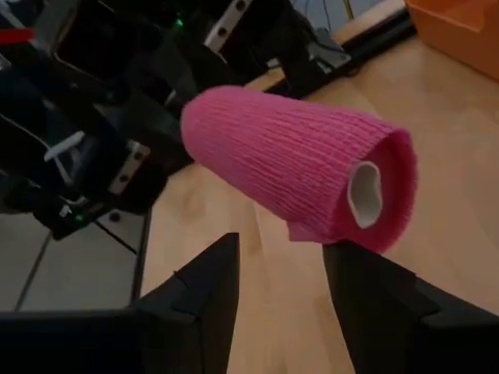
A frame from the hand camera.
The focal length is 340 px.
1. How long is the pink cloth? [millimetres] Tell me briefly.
Maybe 98mm.
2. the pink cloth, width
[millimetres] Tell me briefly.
Close to 39mm.
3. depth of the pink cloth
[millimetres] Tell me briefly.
103mm, roughly.
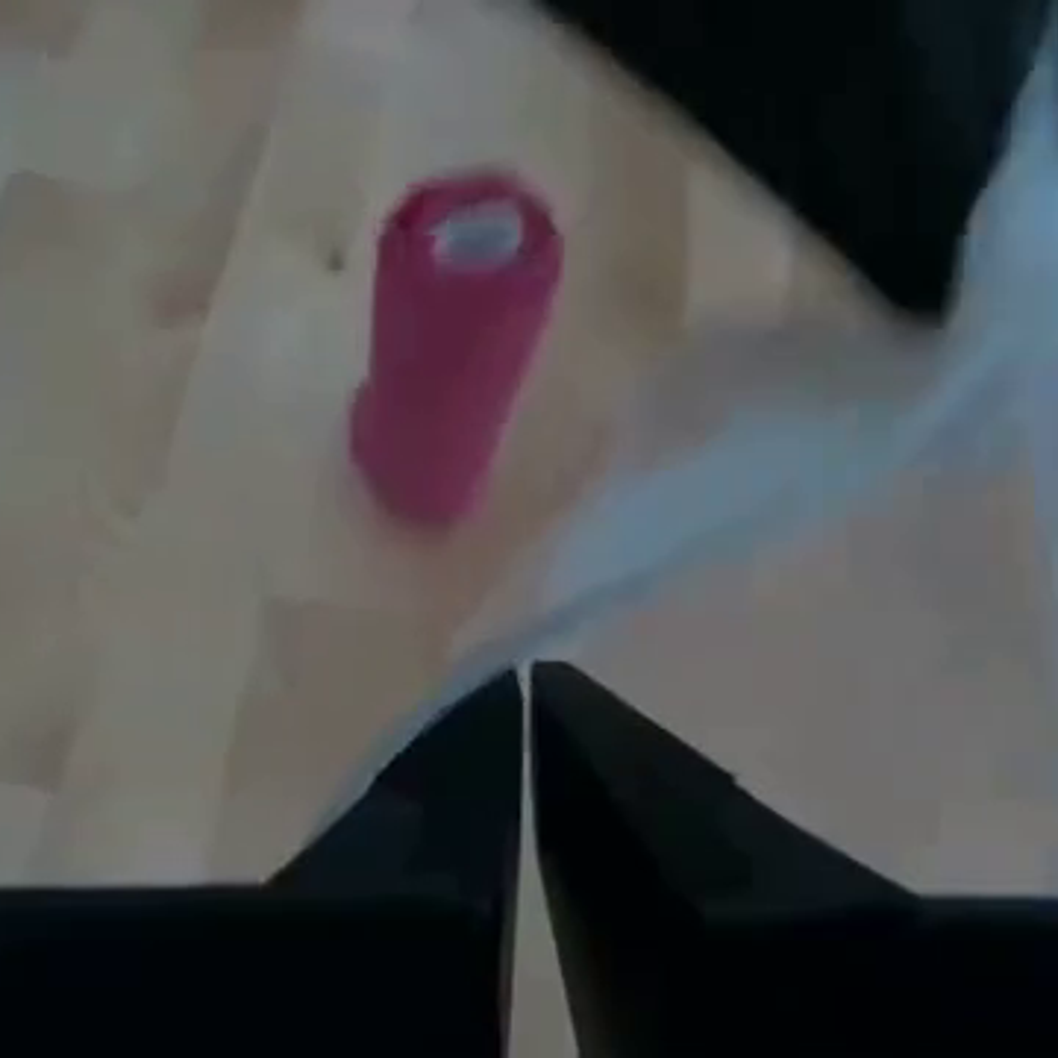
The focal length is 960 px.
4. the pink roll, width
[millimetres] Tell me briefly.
Close to 42mm.
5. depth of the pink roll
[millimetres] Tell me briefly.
224mm, roughly.
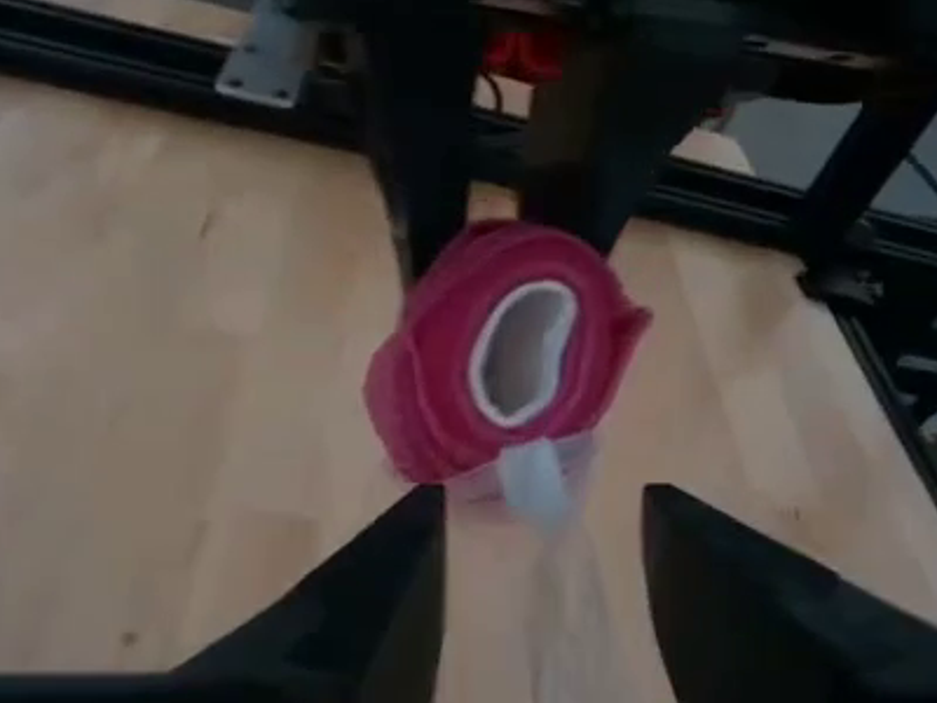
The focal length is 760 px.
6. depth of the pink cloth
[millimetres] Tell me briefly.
126mm, roughly.
